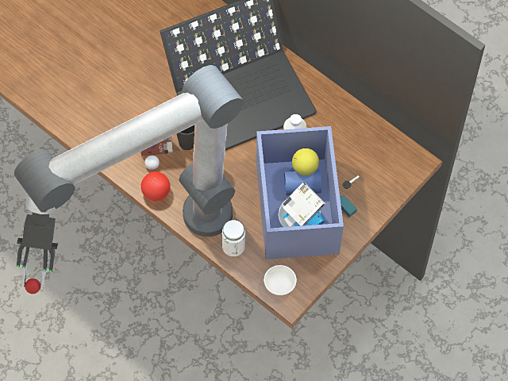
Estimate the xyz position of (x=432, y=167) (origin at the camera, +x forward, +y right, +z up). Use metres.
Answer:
(4.376, 0.497, 0.063)

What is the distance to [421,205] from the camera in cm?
476.2

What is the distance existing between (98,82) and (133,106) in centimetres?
13.0

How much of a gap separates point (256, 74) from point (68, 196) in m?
0.882

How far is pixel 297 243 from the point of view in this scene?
416.9cm

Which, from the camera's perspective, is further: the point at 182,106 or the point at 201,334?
the point at 201,334

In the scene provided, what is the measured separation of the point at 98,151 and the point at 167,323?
1431 millimetres

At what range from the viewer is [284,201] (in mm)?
4280

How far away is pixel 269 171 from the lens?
436.1 cm

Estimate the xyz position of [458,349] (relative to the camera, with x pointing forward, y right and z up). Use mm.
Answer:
(5058, 656, -510)

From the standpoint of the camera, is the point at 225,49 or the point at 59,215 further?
the point at 59,215

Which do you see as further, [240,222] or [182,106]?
[240,222]

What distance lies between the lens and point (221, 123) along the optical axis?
12.373 feet

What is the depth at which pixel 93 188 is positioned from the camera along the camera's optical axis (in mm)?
5307

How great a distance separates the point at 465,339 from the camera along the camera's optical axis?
507.5 cm

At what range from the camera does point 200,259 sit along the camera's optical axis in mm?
5193

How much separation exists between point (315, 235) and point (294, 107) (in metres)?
0.471

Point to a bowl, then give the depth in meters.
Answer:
(280,280), 4.210 meters

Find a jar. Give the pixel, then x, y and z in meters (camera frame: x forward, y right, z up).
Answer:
(233,238), at (4.148, -0.053, -0.126)
